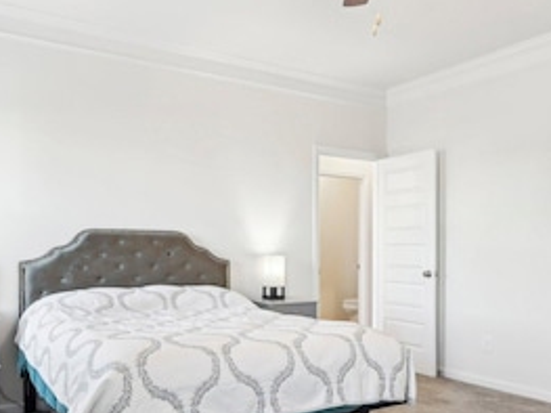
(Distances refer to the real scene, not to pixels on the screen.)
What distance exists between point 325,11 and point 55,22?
1917mm

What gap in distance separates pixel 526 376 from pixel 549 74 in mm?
2372

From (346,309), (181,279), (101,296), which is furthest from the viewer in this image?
(346,309)

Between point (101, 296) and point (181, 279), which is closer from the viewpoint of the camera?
point (101, 296)

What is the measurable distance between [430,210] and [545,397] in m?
1.88

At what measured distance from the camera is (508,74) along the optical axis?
499 centimetres

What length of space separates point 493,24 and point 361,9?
3.33 feet

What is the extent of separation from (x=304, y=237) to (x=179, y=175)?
135 centimetres

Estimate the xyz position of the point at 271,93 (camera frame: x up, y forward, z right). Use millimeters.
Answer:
(998, 5533, -26)

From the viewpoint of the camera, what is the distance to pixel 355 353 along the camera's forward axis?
9.84ft

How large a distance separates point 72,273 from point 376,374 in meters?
2.42

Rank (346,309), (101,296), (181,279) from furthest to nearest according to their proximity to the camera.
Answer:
(346,309) > (181,279) > (101,296)

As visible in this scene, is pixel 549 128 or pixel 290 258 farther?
pixel 290 258

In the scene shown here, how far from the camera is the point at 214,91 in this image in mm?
5239

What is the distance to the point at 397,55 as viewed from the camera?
16.9 ft

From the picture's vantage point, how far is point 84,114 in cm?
462

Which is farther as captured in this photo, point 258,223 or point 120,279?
point 258,223

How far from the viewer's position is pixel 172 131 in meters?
4.99

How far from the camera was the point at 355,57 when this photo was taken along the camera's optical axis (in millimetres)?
5204

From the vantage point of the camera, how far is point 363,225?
7263 millimetres

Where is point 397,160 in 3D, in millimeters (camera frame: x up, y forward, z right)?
(424, 5816, 1191)

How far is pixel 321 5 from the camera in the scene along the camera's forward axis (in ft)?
13.6

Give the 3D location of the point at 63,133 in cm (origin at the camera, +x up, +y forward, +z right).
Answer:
(52, 453, -155)
